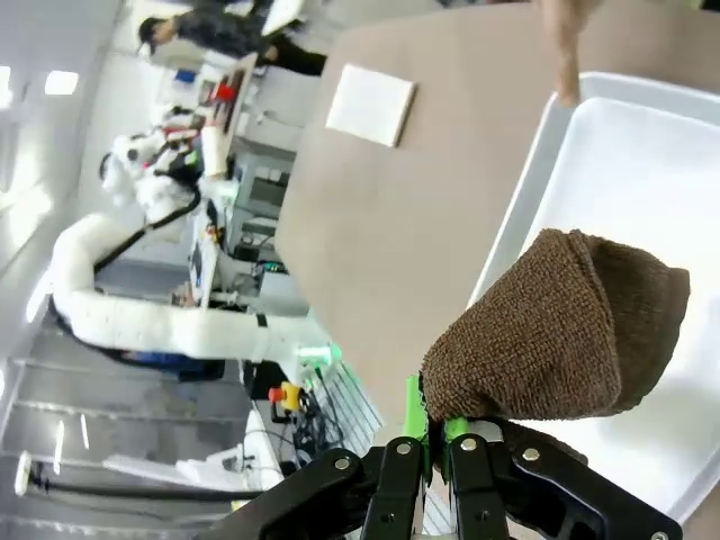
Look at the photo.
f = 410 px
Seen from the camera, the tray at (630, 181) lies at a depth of 11.3 in.
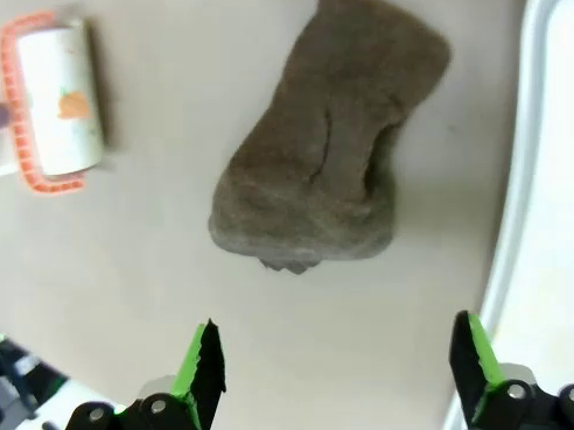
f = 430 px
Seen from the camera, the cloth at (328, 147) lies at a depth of 8.7 in.
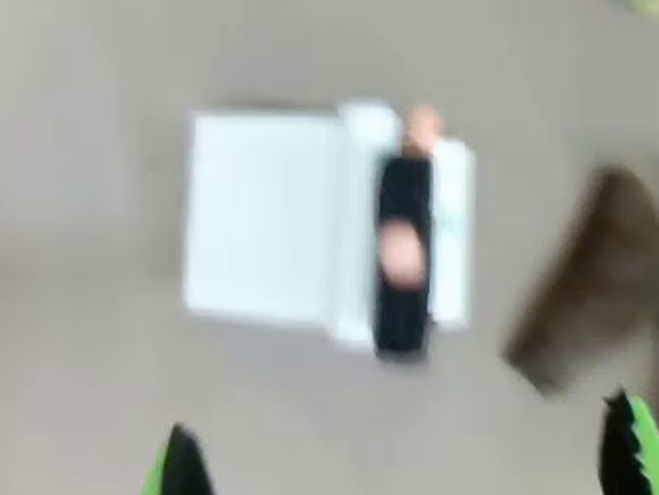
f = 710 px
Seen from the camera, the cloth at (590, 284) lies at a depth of 20.0 in.
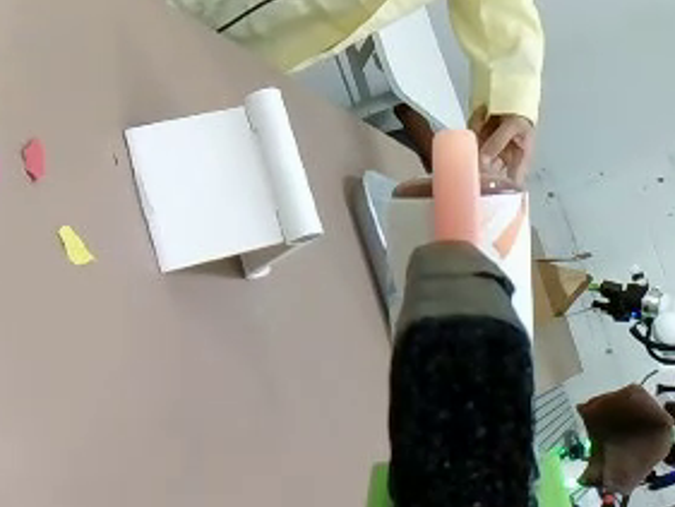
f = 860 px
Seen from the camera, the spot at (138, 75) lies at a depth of 24.5 in.
